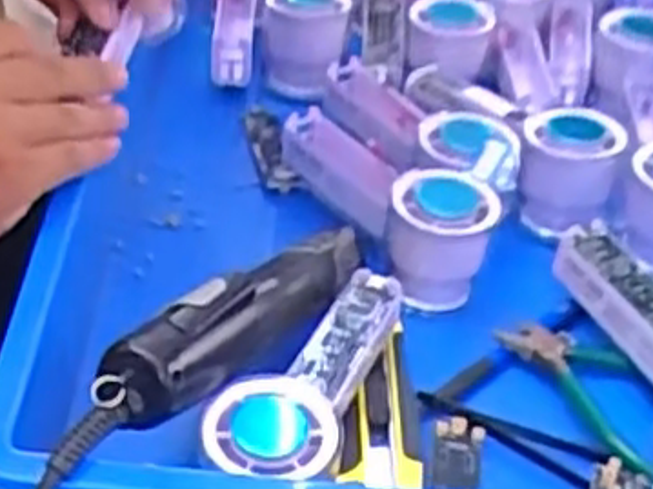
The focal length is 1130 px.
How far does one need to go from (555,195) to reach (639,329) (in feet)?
0.42

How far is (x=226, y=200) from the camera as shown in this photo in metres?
0.69

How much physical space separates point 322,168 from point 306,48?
5.30 inches

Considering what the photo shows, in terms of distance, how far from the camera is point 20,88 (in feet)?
1.75

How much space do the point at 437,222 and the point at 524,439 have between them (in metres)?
0.12

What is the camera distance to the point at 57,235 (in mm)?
545

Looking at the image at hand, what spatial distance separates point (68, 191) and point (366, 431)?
183mm

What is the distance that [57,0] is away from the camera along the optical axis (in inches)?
26.11

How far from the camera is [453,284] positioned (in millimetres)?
599

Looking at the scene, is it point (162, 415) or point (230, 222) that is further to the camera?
point (230, 222)

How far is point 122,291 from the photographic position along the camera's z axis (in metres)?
0.62

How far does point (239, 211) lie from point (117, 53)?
13.3cm

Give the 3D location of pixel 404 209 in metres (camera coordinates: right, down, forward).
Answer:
(0.039, -0.017, 0.584)

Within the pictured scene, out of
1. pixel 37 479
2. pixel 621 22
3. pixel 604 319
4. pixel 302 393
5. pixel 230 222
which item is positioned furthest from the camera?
pixel 621 22

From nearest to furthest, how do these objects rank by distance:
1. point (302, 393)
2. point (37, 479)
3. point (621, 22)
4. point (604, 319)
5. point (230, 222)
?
point (37, 479) → point (302, 393) → point (604, 319) → point (230, 222) → point (621, 22)

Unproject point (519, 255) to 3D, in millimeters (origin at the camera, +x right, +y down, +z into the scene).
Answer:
(106, 7, 643)

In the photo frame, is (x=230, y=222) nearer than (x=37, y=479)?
No

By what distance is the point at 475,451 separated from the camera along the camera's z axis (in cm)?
53.6

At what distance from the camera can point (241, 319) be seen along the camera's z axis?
48.9 centimetres

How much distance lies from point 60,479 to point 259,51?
43.9 cm

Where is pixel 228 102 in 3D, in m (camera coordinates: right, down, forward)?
(-0.067, -0.095, 0.772)

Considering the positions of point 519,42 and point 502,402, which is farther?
point 519,42

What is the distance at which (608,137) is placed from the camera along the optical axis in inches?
25.36
